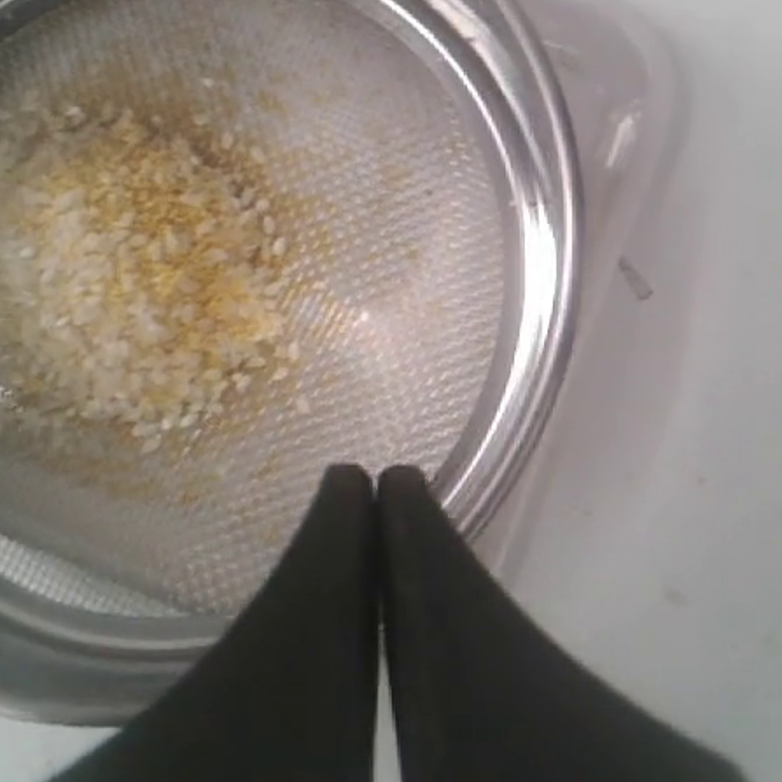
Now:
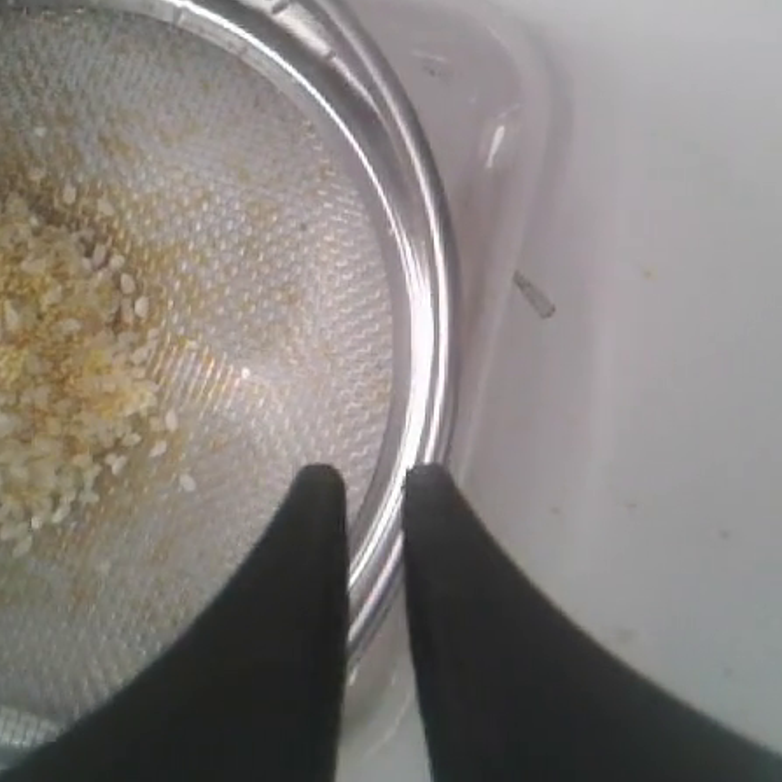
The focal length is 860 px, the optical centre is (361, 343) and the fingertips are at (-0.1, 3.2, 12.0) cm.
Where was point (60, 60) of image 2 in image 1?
[231, 21]
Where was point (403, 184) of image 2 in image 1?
[531, 160]
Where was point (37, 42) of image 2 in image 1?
[213, 3]
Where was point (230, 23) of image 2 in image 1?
[389, 1]
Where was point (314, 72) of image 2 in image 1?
[460, 53]
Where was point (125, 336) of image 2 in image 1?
[261, 271]
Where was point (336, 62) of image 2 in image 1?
[477, 45]
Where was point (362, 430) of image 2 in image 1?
[465, 379]
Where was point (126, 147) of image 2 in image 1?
[282, 104]
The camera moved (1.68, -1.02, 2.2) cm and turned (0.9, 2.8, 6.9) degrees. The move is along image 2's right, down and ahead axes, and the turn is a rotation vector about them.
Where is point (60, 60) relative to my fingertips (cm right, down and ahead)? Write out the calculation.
In image 1: (231, 21)
Lens distortion: small
With the camera's turn undone = (231, 21) rotated by (-0.9, -2.8, -6.9) degrees = (151, 54)
Disparity in x = 151 - 60 = 91 px
Pixels from centre = 151 - 361 = -210 px
Depth = (focal length × move right - pixels from centre × move ahead) / disparity = (860 × 1.68 - (-210) × 2.2) / 91 = (1444.8 - (-462)) / 91 = 1906.8 / 91 = 21.0 cm
Right of the camera = (x - centre x) × depth / focal length = (60 - 361) × 21.0 / 860 = -7.3 cm
Down from the camera = (y - centre y) × depth / focal length = (60 - 343) × 21.0 / 860 = -6.9 cm
Offset = (right, down, depth) - fingertips = (-7.3, -6.9, 21.0) - (-0.1, 3.2, 12.0) = (-7.2, -10.1, 9.0) cm
If I closed now, would that point be between the fingertips? no
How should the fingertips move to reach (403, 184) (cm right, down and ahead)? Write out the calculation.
In image 1: (531, 160)
Lens distortion: small
With the camera's turn undone = (531, 160) rotated by (-0.9, -2.8, -6.9) degrees = (465, 159)
Disparity in x = 465 - 403 = 62 px
Pixels from centre = 465 - 361 = 104 px
Depth = (focal length × move right - pixels from centre × move ahead) / disparity = (860 × 1.68 - 104 × 2.2) / 62 = (1444.8 - 228.8) / 62 = 1216 / 62 = 19.6 cm
Right of the camera = (x - centre x) × depth / focal length = (403 - 361) × 19.6 / 860 = 1.0 cm
Down from the camera = (y - centre y) × depth / focal length = (184 - 343) × 19.6 / 860 = -3.6 cm
Offset = (right, down, depth) - fingertips = (1.0, -3.6, 19.6) - (-0.1, 3.2, 12.0) = (1.1, -6.8, 7.6) cm
If I closed now, would that point be between the fingertips? no
